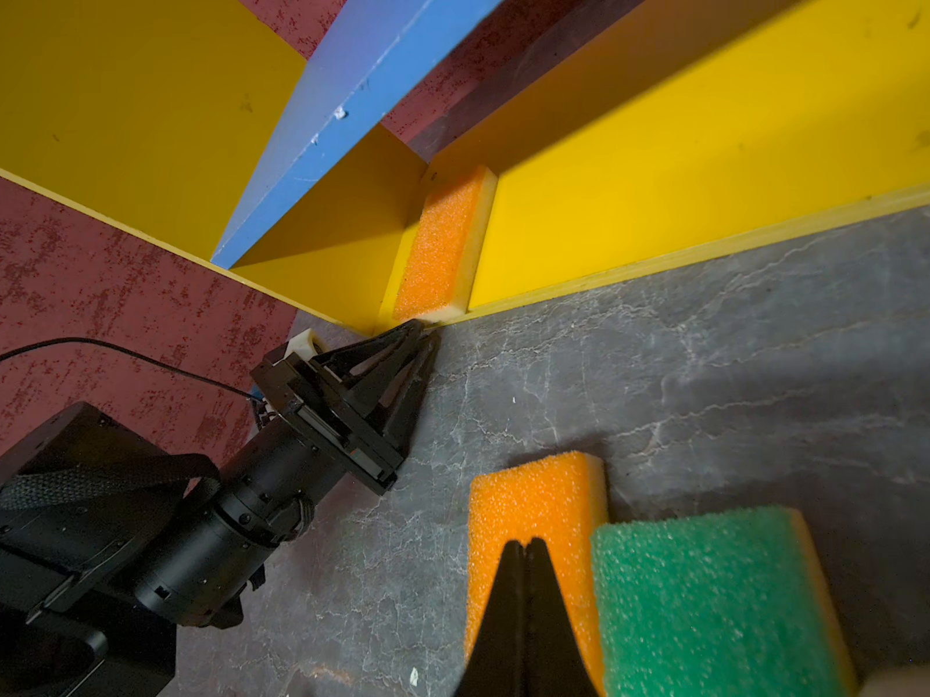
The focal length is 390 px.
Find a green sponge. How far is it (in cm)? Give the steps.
Pixel: (717, 615)
Edge pixels: (600, 621), (829, 599)
Apparent size = √((829 - 600)² + (621 - 599)²) = 230 px
Actual size ≈ 7.0 cm
Distance from the camera = focal length · actual size / apparent size = 390 · 7.0 / 230 = 11.9 cm
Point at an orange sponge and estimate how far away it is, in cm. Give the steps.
Pixel: (434, 294)
Edge pixels: (427, 320), (462, 181)
Apparent size = √((462 - 427)² + (320 - 181)²) = 143 px
Actual size ≈ 10.9 cm
Distance from the camera = focal length · actual size / apparent size = 390 · 10.9 / 143 = 29.7 cm
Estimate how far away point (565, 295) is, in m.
0.235
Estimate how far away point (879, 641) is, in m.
0.109
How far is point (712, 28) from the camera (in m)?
0.216
